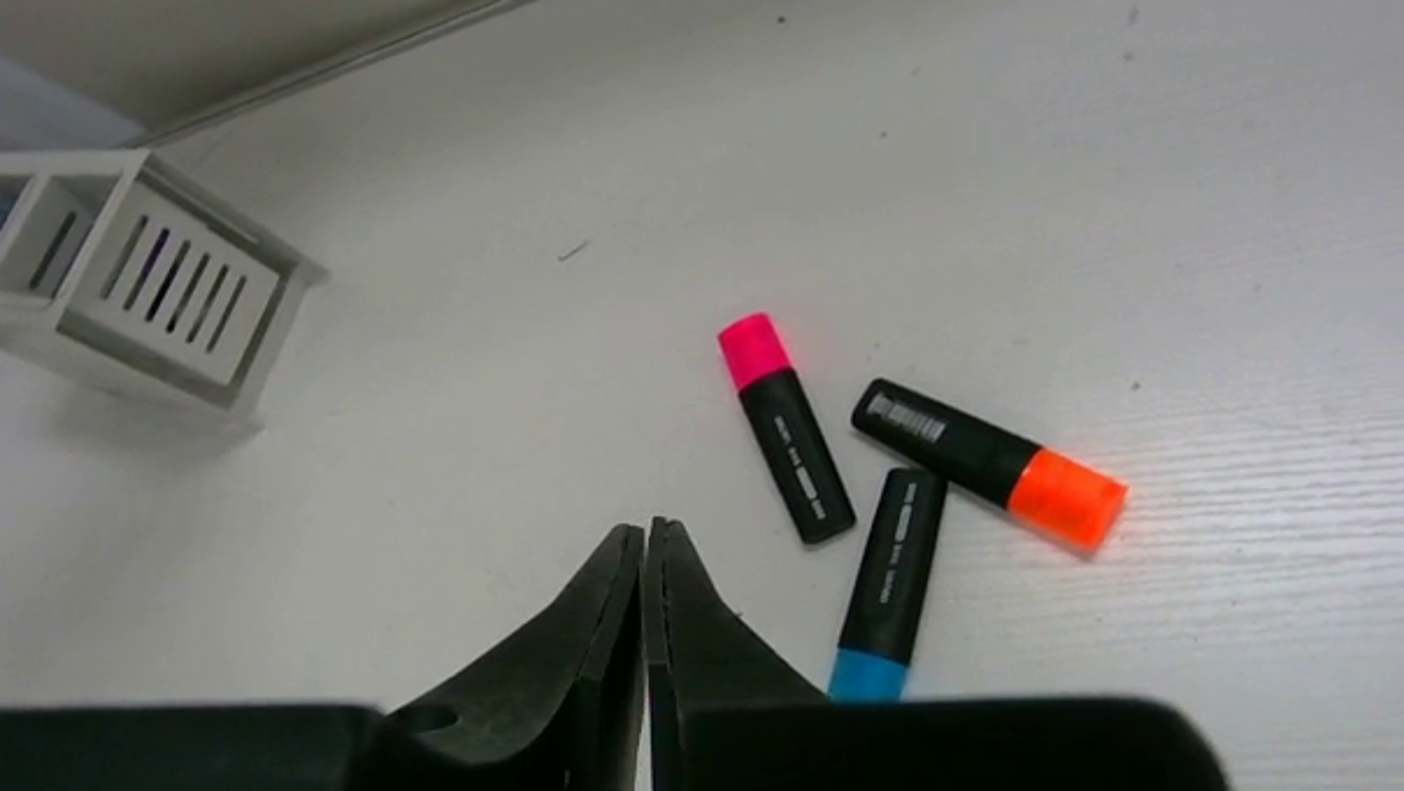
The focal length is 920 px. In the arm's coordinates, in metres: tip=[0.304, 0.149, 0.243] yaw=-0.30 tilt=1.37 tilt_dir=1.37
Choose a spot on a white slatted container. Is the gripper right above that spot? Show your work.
White slatted container: pixel (122, 278)
Going straight down, the gripper lands at: (944, 732)
Error right in the image ≈ -0.365 m
Error up in the image ≈ 0.236 m
Image right, in the arm's axes = (cos(yaw), sin(yaw)) = (cos(-0.30), sin(-0.30)) = (0.955, -0.296)
Image up, in the arm's axes = (-sin(yaw), cos(yaw)) = (0.296, 0.955)
Move = error right × image right + error up × image up = -0.365 × (0.955, -0.296) + 0.236 × (0.296, 0.955) = (-0.279, 0.333) m
Target = tip + move = (0.304, 0.149) + (-0.279, 0.333) = (0.025, 0.482) m
Length of the move = √((-0.279)² + 0.333²) = 0.434 m
Lined up (within 0.02 m)? 0.434 ≥ 0.02, so no
